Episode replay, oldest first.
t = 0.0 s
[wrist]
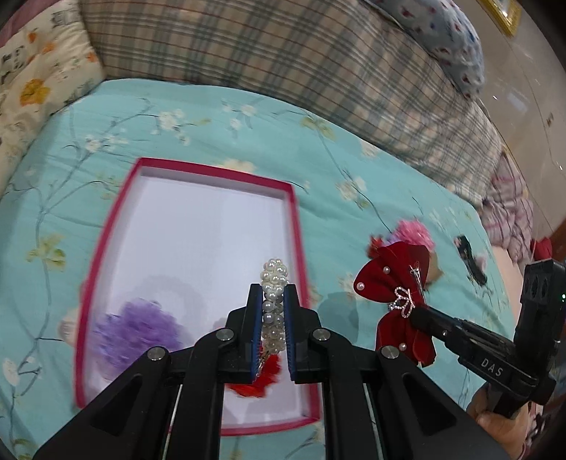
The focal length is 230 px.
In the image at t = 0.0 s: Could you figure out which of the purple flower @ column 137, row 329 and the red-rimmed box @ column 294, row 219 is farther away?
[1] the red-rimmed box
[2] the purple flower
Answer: 1
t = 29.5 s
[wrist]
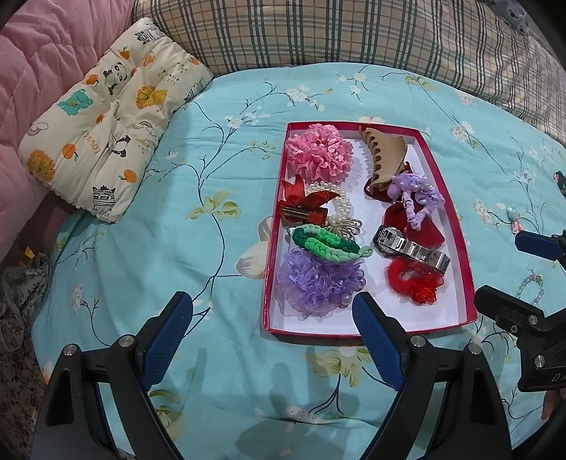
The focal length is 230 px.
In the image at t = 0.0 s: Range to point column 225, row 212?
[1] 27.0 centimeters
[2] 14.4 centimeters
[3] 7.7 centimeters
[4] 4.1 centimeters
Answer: 1
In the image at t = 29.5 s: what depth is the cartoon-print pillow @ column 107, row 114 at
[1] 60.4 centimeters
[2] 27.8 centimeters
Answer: 2
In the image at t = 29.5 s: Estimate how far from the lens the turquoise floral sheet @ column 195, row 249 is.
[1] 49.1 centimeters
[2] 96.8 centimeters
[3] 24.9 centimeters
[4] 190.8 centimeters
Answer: 3
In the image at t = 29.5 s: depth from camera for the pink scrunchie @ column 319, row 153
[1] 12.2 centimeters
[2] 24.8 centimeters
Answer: 2
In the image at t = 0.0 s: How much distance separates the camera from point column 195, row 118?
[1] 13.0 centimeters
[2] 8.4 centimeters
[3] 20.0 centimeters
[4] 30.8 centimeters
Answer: 4
